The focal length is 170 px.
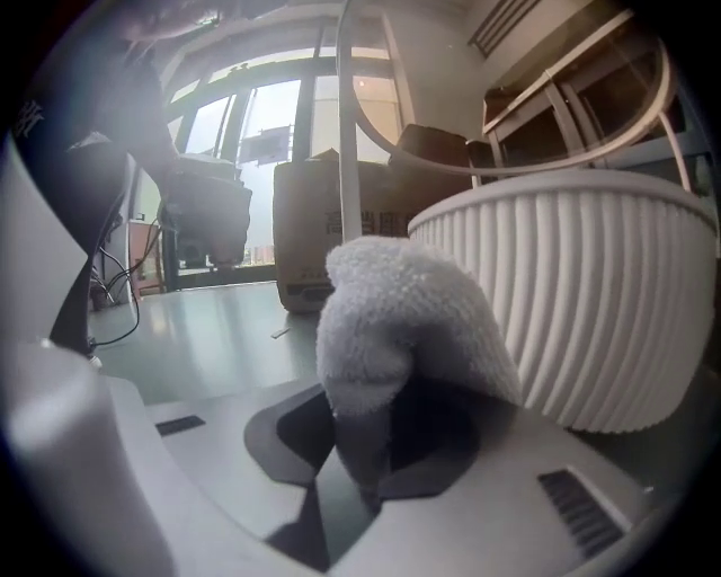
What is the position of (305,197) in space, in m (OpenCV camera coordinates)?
(-0.170, -0.271, 0.467)

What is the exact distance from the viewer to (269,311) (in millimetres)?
542

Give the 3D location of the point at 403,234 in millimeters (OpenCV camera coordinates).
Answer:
(137, -172, 536)

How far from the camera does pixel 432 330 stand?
6.9cm

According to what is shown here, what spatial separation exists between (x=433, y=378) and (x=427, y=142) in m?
0.766

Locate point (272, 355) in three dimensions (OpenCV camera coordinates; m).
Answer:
(-0.168, 0.128, 0.286)

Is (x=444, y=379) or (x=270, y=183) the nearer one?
(x=444, y=379)

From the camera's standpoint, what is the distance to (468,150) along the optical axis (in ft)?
1.763

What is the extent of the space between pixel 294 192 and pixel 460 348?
0.563 m

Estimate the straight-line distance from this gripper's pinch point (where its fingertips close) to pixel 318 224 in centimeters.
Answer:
46.4

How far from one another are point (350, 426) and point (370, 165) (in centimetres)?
62.9

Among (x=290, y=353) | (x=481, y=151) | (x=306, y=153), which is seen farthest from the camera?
(x=306, y=153)

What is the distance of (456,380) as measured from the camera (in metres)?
0.069

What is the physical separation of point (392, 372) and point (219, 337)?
1.527 ft

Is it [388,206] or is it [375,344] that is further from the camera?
[388,206]

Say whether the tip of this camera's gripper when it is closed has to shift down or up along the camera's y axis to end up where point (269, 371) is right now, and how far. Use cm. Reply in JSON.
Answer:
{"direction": "down", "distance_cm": 8.2}

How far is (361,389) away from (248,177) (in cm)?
200.9

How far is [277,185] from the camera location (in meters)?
0.449

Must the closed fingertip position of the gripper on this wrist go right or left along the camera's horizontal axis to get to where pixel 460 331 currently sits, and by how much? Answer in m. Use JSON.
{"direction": "right", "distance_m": 0.048}

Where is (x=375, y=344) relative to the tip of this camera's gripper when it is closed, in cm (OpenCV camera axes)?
(1.3, -3.0, -4.0)

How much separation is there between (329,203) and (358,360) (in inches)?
20.17

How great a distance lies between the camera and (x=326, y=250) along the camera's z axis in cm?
49.7

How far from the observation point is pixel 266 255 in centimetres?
147.0

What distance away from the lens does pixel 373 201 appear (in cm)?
50.5

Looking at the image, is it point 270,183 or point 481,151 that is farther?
point 270,183

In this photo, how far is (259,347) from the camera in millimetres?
309

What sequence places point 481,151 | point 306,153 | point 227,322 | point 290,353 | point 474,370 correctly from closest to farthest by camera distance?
1. point 474,370
2. point 290,353
3. point 227,322
4. point 481,151
5. point 306,153
